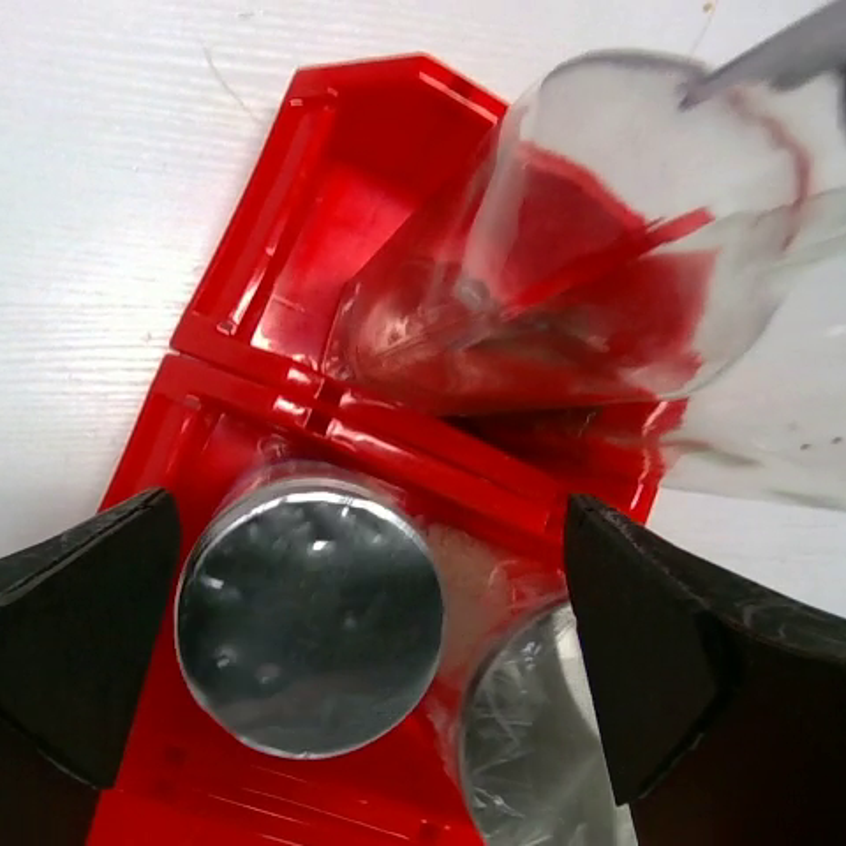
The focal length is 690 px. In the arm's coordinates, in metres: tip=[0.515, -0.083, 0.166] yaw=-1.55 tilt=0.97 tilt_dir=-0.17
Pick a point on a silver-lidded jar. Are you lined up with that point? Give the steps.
Silver-lidded jar: pixel (309, 608)
Where the gripper would land if it went straight down: (367, 507)
Offset right in the image ≈ -0.012 m
Offset up in the image ≈ -0.021 m
Image right, in the arm's axes = (cos(yaw), sin(yaw)) = (cos(-1.55), sin(-1.55)) = (0.021, -1.000)
Image up, in the arm's axes = (-sin(yaw), cos(yaw)) = (1.000, 0.021)
Move = offset right × image right + offset up × image up = -0.012 × (0.021, -1.000) + (-0.021) × (1.000, 0.021) = (-0.021, 0.012) m
Target = tip + move = (0.515, -0.083) + (-0.021, 0.012) = (0.494, -0.071) m
Distance to move = √((-0.021)² + 0.012²) = 0.024 m
Lined up (within 0.02 m)? 0.024 ≥ 0.02, so no
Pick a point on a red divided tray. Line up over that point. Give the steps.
Red divided tray: pixel (367, 136)
Where the gripper would land if it went straight down: (367, 507)
Offset right in the image ≈ 0.023 m
Offset up in the image ≈ 0.132 m
Image right, in the arm's axes = (cos(yaw), sin(yaw)) = (cos(-1.55), sin(-1.55)) = (0.021, -1.000)
Image up, in the arm's axes = (-sin(yaw), cos(yaw)) = (1.000, 0.021)
Move = offset right × image right + offset up × image up = 0.023 × (0.021, -1.000) + 0.132 × (1.000, 0.021) = (0.132, -0.020) m
Target = tip + move = (0.515, -0.083) + (0.132, -0.020) = (0.647, -0.103) m
Distance to move = √(0.132² + (-0.020)²) = 0.134 m
Lined up already (within 0.02 m)? 0.134 ≥ 0.02, so no
